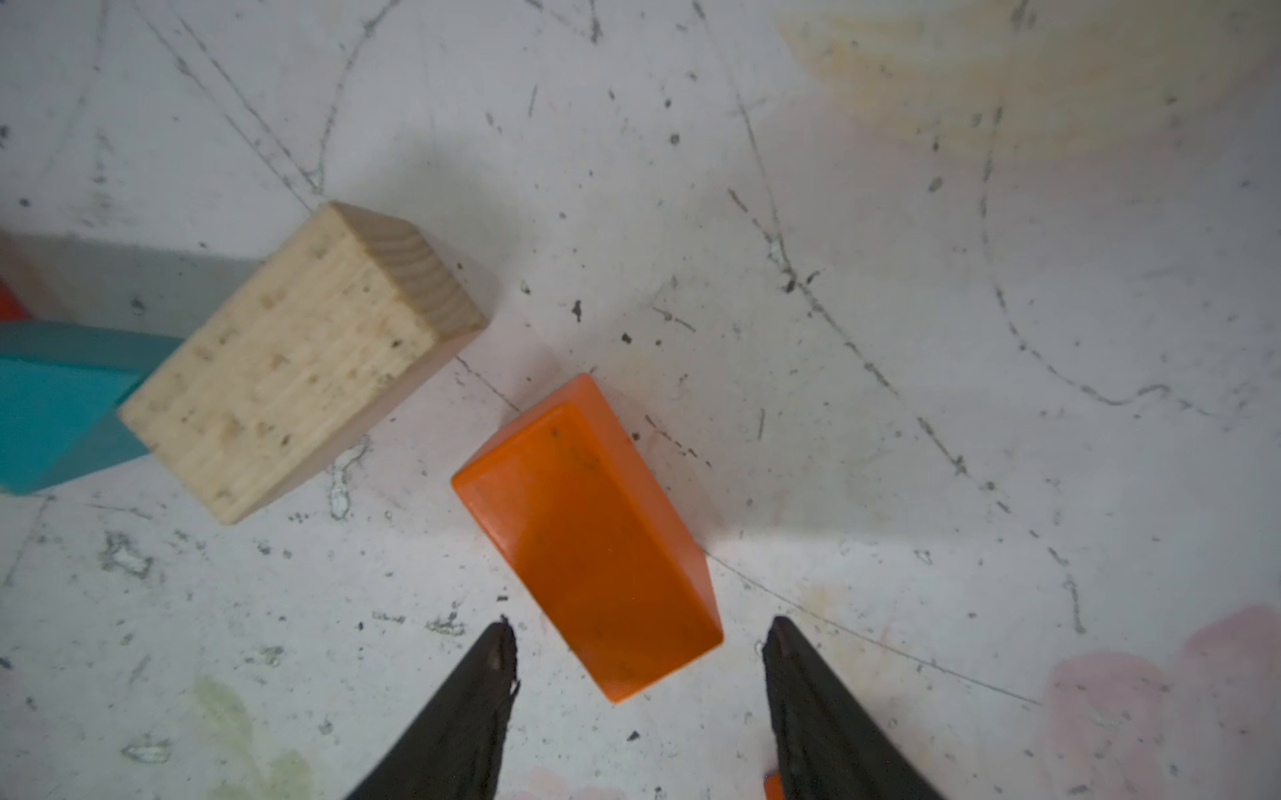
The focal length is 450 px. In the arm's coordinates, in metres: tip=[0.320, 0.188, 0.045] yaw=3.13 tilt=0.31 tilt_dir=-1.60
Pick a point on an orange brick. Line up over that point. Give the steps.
Orange brick: at (589, 533)
Spot straight below the gripper: (637, 648)
Gap right in the image ≈ -0.009 m
Gap up in the image ≈ 0.025 m
Image right, in the arm's axes = (cos(yaw), sin(yaw)) = (cos(3.13), sin(3.13)) = (-1.000, 0.012)
Image up, in the arm's axes = (-sin(yaw), cos(yaw)) = (-0.012, -1.000)
Move = gap right * image right + gap up * image up = -0.009 * (-1.000, 0.012) + 0.025 * (-0.012, -1.000) = (0.009, -0.025) m
Goal = tip + move = (0.320, 0.188) + (0.009, -0.025) = (0.329, 0.163) m
Length of the move = sqrt(0.009^2 + (-0.025)^2) = 0.027 m
Lined up before the move (within 0.02 m)? 0.027 >= 0.02, so no
